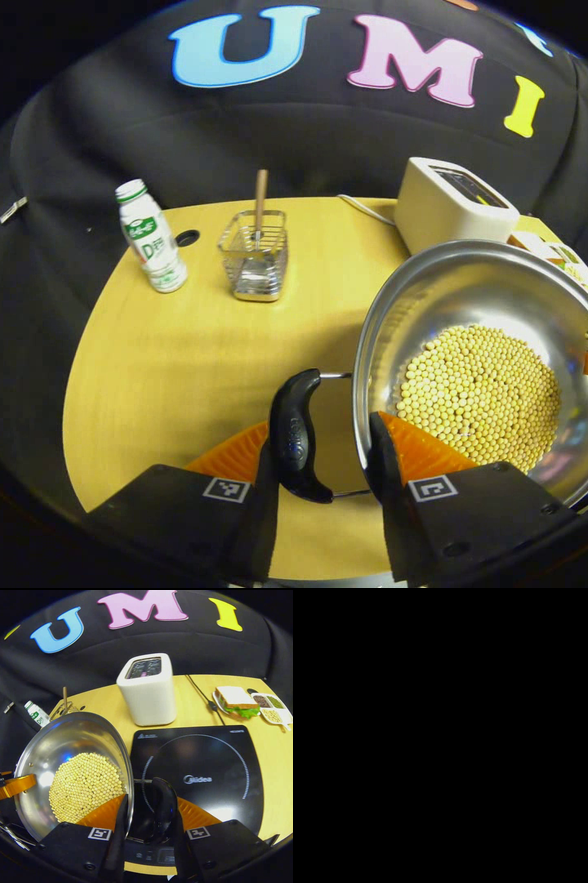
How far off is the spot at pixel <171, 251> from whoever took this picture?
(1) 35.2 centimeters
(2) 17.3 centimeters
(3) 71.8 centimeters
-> 1
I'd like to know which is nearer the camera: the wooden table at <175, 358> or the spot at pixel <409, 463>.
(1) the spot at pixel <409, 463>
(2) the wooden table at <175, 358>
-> 1
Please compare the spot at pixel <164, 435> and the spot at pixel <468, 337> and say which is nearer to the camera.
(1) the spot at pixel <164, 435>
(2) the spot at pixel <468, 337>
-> 2
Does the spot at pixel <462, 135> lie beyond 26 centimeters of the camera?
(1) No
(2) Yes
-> 2
